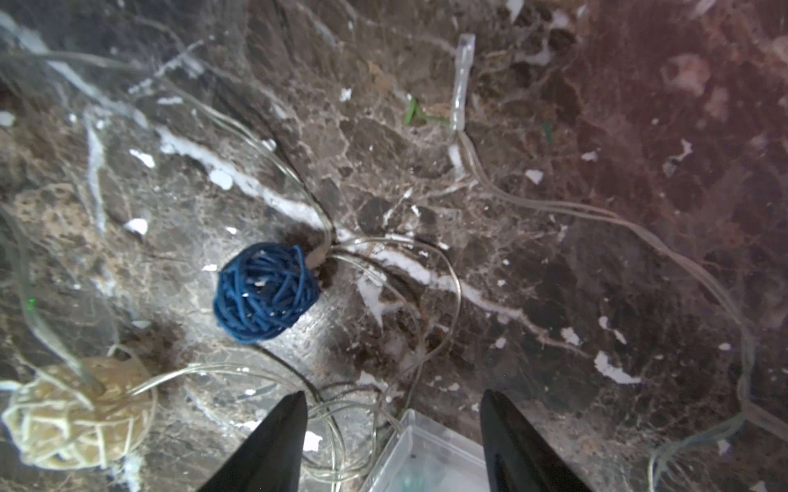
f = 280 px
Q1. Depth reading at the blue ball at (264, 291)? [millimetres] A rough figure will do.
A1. 81 mm

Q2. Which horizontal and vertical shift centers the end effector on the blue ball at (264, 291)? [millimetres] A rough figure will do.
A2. 38 mm left and 42 mm up

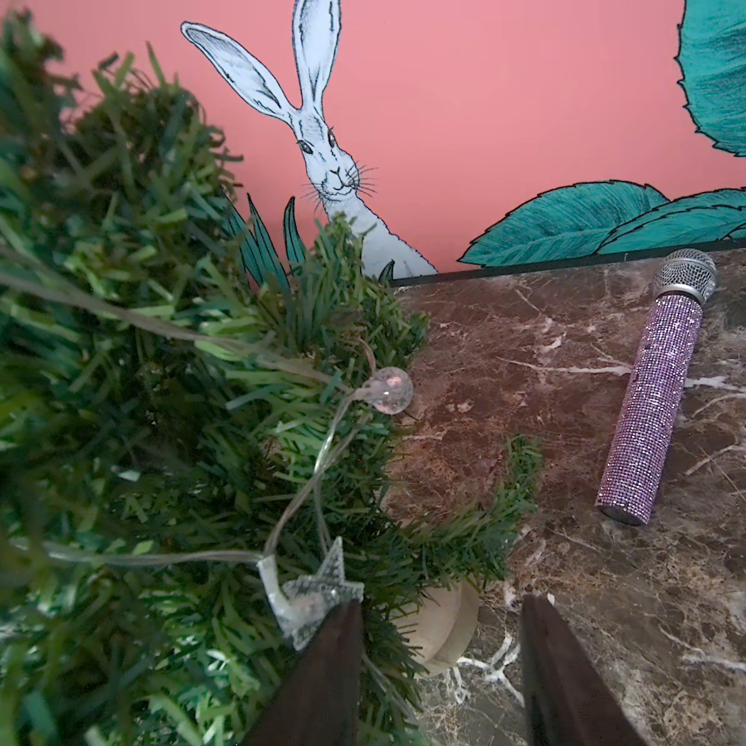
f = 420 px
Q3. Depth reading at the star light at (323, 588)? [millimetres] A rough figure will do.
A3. 120 mm

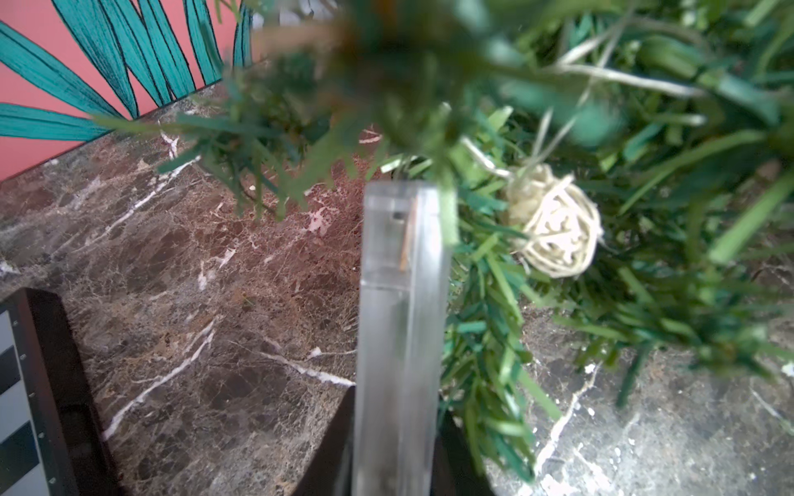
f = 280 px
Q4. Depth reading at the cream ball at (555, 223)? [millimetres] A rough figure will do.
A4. 80 mm

